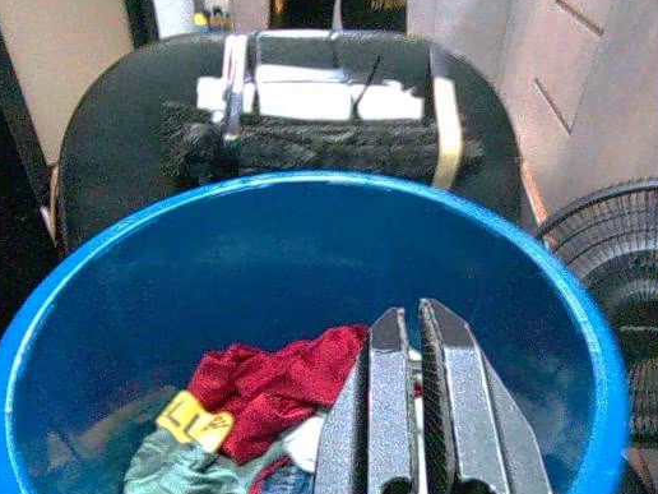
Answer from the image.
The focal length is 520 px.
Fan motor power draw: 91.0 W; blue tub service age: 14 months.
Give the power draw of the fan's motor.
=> 91.0 W
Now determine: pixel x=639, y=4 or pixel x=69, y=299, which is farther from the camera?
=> Pixel x=639, y=4
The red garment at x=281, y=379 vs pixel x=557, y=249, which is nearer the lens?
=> The red garment at x=281, y=379
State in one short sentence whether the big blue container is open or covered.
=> The blue container is open at the top.
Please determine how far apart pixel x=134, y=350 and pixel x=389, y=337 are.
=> 304 mm
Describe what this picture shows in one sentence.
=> A two-jawed gripper reaches into a round blue tub with a few crumpled red, grey-green and other cloths at the bottom, with a dark padded chair-like object behind it and a black fan to the right.
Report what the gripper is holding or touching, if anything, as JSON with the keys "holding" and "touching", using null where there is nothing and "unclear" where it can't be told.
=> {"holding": null, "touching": "unclear"}
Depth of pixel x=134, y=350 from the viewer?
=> 357 mm
